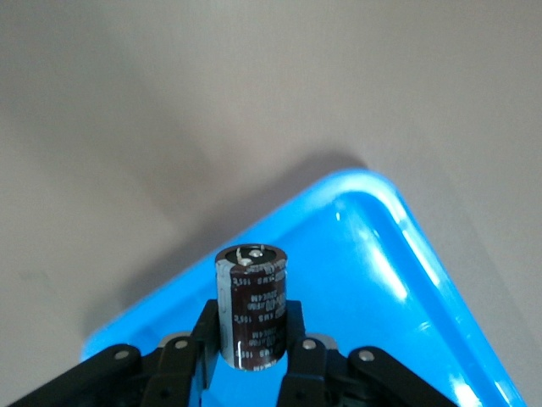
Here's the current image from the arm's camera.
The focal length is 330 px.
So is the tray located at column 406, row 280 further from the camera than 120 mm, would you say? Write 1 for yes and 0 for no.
1
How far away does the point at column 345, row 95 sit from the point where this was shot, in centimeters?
about 22.1 cm
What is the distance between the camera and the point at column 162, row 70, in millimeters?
about 213 mm
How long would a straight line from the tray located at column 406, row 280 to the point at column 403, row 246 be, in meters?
about 0.045 m
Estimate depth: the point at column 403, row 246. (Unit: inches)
about 8.6 in
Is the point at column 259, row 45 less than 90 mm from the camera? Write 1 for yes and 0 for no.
0
